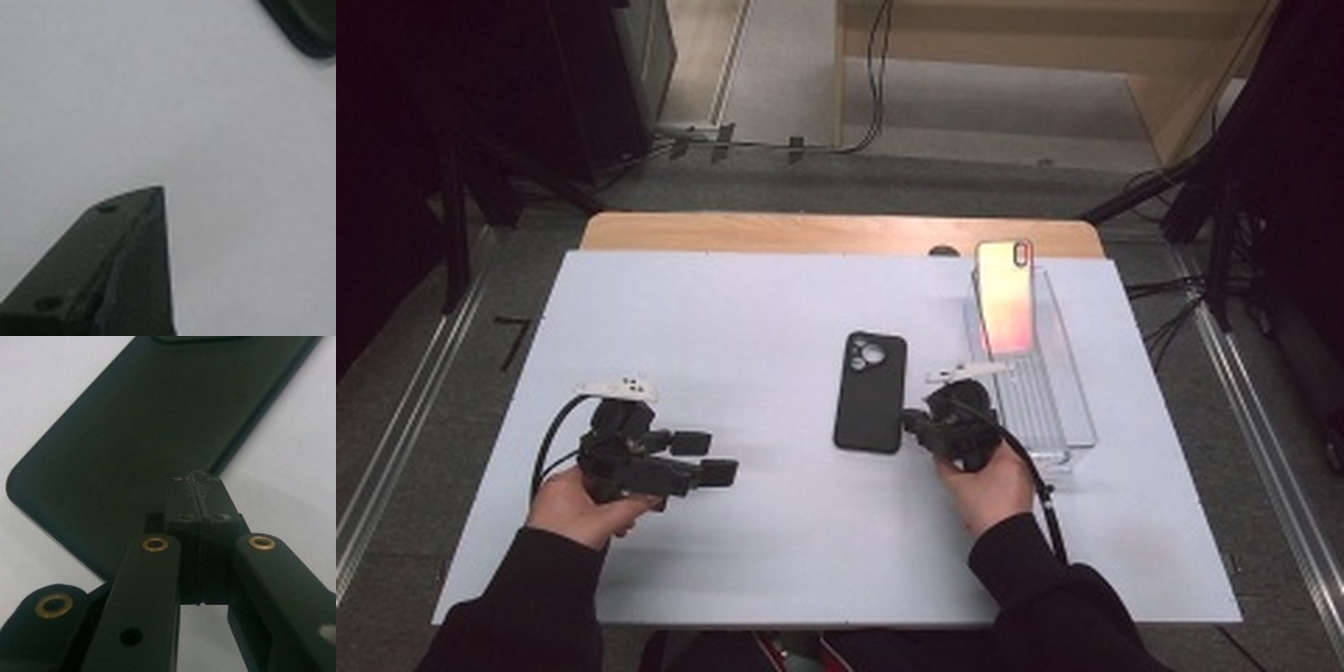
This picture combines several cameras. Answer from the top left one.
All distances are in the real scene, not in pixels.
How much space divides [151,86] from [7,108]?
0.138 feet

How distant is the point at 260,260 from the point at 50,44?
86mm

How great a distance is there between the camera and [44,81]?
0.195 meters

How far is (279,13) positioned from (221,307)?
11.3 centimetres

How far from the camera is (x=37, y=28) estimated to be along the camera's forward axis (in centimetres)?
20.4

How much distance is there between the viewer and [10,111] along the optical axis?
18.7 cm

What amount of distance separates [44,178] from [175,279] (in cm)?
4.2

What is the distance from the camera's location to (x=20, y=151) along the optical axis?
0.598 feet

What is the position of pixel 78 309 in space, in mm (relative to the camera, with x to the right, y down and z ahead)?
(-9, 15, 72)

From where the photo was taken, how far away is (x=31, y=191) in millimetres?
178

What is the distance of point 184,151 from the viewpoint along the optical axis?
199mm

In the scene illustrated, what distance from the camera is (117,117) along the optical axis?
0.197m

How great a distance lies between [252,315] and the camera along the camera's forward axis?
0.178 meters

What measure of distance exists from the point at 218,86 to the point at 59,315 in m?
0.154

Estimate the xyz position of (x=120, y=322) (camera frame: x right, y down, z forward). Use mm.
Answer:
(-6, 19, 84)

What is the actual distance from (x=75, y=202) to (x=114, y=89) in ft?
0.130

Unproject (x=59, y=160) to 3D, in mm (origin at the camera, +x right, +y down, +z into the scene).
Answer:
(-27, -2, 184)

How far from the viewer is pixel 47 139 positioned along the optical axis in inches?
7.35
